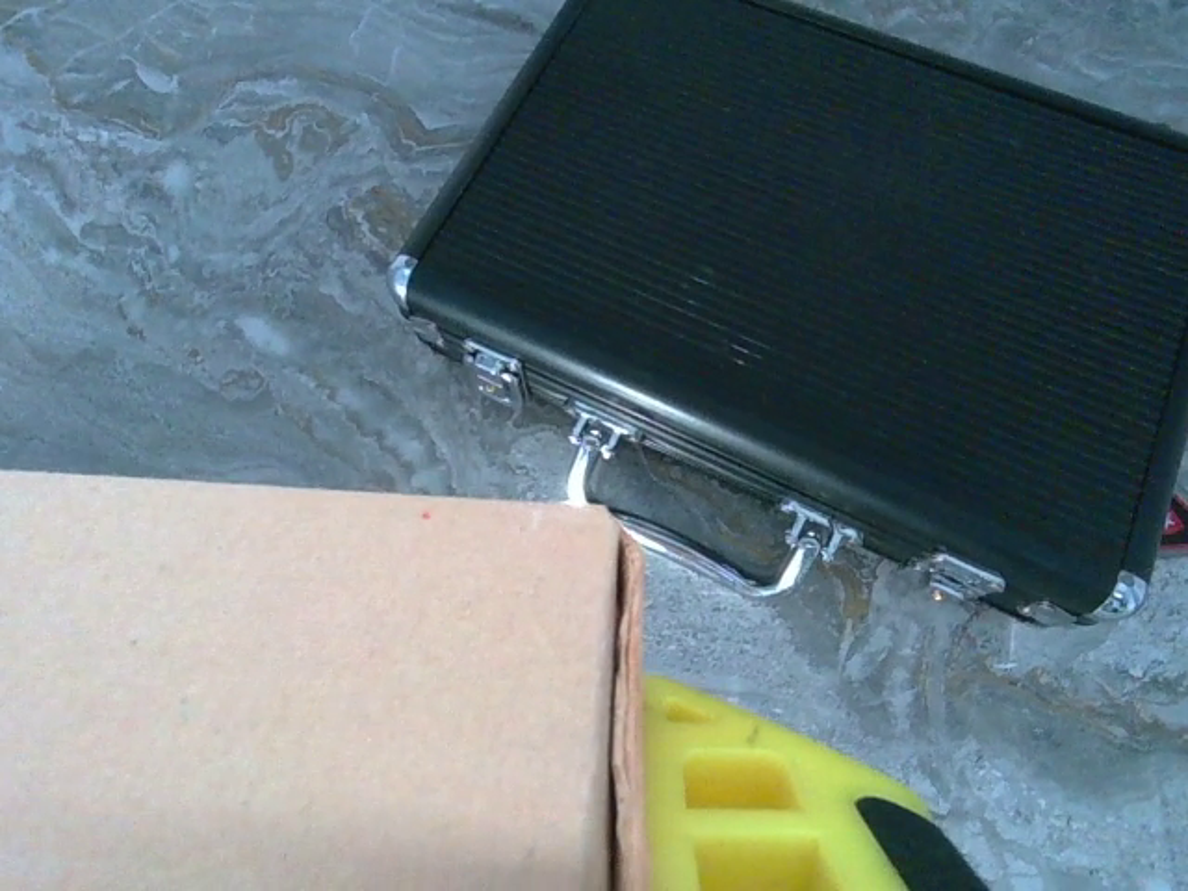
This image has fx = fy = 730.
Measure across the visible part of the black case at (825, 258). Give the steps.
Real size ≈ 24.1 cm
Edges: (718, 579), (898, 42)
Size in the image = √((898 − 718)² + (579 − 42)²) = 566 px
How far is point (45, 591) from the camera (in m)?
0.062
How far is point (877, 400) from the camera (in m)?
0.259
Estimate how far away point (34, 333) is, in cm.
35.2
